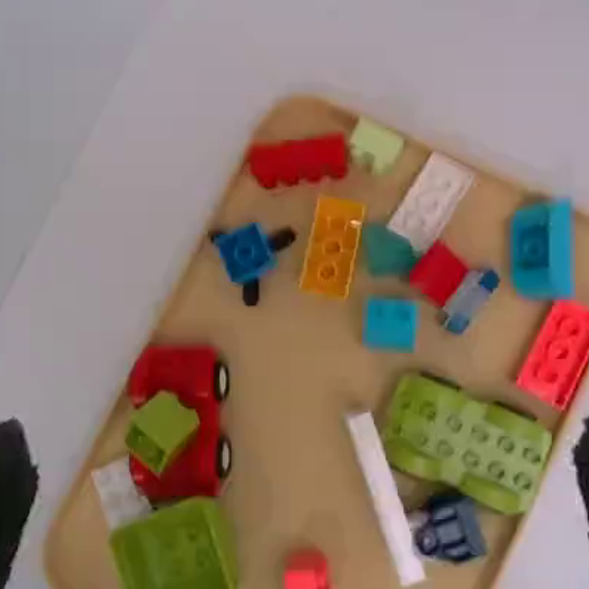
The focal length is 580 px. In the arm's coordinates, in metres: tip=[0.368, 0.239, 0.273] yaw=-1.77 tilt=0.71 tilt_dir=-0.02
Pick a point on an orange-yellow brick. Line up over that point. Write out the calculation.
Orange-yellow brick: pixel (333, 247)
Where the gripper would land: (377, 397)
Error right in the picture ~ -0.025 m
Error up in the picture ~ 0.097 m
Picture right, in the arm's axes = (cos(yaw), sin(yaw)) = (cos(-1.77), sin(-1.77)) = (-0.198, -0.980)
Picture up, in the arm's axes = (-sin(yaw), cos(yaw)) = (0.980, -0.198)
Move = error right * picture right + error up * picture up = -0.025 * (-0.198, -0.980) + 0.097 * (0.980, -0.198) = (0.100, 0.005) m
Target = tip + move = (0.368, 0.239) + (0.100, 0.005) = (0.468, 0.244) m
Length of the move = sqrt(0.100**2 + 0.005**2) = 0.100 m
Lined up already (within 0.02 m)? 0.100 >= 0.02, so no
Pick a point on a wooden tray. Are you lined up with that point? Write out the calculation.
Wooden tray: pixel (291, 399)
Where the gripper would land: (377, 397)
Error right in the picture ~ -0.057 m
Error up in the picture ~ 0.000 m
Picture right, in the arm's axes = (cos(yaw), sin(yaw)) = (cos(-1.77), sin(-1.77)) = (-0.198, -0.980)
Picture up, in the arm's axes = (-sin(yaw), cos(yaw)) = (0.980, -0.198)
Move = error right * picture right + error up * picture up = -0.057 * (-0.198, -0.980) + 0.000 * (0.980, -0.198) = (0.011, 0.056) m
Target = tip + move = (0.368, 0.239) + (0.011, 0.056) = (0.379, 0.295) m
Length of the move = sqrt(0.011**2 + 0.056**2) = 0.057 m
Lined up (within 0.02 m)? 0.057 >= 0.02, so no
